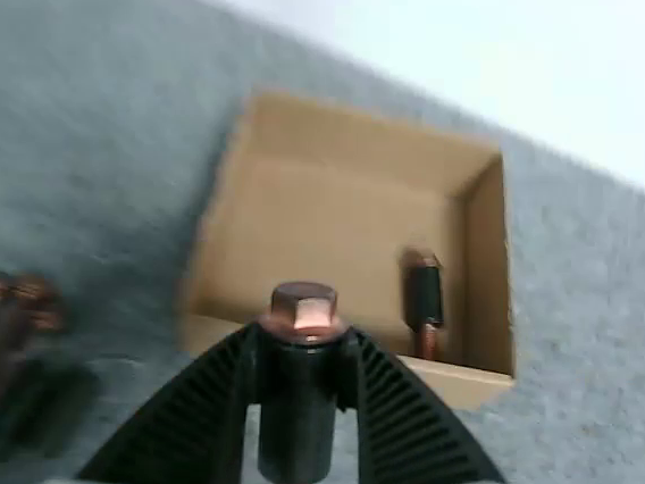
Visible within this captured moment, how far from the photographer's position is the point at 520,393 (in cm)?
27.9

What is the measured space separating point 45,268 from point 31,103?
0.122m

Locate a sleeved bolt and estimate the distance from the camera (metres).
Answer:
[296, 406], 0.110 metres

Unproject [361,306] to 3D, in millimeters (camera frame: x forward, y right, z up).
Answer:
(288, 22, -36)

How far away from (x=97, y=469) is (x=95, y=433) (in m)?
0.181

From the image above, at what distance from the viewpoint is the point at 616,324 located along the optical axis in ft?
1.032

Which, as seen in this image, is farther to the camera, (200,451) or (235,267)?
(235,267)

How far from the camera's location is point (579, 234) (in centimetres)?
34.9

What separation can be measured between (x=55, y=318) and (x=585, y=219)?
1.097 feet

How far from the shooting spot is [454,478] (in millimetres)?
79

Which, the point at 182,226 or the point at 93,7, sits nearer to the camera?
the point at 182,226

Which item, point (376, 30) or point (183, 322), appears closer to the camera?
point (183, 322)

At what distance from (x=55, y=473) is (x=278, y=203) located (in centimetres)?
17.8

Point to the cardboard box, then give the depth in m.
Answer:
(317, 220), 0.314 m

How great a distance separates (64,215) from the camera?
11.33 inches

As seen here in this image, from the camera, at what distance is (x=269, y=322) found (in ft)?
0.380

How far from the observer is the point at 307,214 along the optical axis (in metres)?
0.316

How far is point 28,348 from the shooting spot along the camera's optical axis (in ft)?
0.780

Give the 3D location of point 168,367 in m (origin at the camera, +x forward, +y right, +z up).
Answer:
(0.254, -0.076, -0.062)
